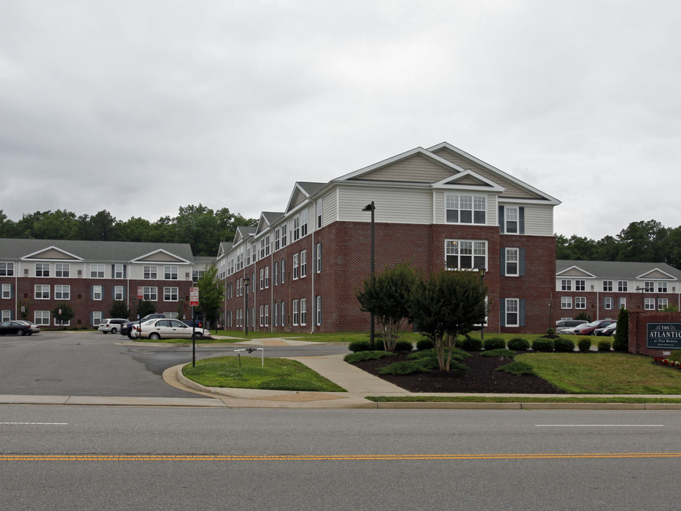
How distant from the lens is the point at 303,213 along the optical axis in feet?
170

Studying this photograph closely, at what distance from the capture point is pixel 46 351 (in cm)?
2783

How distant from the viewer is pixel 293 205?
55356mm

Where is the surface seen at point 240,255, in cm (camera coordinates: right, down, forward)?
(-1096, 0, 7740)

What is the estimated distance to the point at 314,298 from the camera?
48500 millimetres

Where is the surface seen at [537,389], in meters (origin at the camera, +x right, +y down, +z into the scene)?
(5.39, 3.67, 19.76)

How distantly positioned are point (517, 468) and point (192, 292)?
42.9 feet

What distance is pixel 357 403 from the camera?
1613 centimetres

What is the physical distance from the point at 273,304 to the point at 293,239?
765 centimetres

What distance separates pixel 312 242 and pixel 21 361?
90.9 ft

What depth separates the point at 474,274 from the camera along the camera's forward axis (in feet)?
72.4

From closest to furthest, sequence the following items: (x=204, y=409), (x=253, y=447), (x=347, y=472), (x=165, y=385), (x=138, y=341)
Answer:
1. (x=347, y=472)
2. (x=253, y=447)
3. (x=204, y=409)
4. (x=165, y=385)
5. (x=138, y=341)

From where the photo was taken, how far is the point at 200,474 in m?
7.71

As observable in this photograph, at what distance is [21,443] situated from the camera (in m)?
9.22

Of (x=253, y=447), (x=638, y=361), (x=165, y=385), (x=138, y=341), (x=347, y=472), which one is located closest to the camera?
(x=347, y=472)

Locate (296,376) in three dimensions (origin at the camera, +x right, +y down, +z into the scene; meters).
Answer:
(-1.26, 3.42, 20.06)

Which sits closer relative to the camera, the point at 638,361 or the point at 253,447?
the point at 253,447

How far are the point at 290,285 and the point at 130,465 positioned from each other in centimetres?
4664

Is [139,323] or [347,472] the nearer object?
[347,472]

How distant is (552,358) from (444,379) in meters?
6.29

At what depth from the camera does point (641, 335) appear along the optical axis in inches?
1072

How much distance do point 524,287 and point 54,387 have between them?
37.9 meters

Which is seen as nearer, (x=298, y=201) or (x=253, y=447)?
(x=253, y=447)
